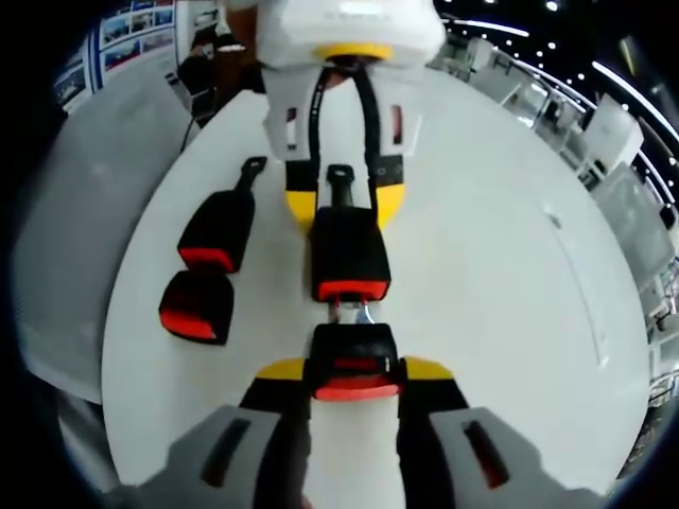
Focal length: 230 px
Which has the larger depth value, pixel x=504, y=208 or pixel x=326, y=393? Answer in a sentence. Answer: The farther one is pixel x=504, y=208.
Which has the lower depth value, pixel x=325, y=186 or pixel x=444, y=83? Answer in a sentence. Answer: Pixel x=325, y=186 is nearer the lens.
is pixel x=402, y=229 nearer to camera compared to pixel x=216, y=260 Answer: no
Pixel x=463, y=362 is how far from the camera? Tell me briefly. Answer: Roughly 0.143 metres.
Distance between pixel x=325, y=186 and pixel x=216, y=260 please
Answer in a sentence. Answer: The distance is about 0.134 metres.
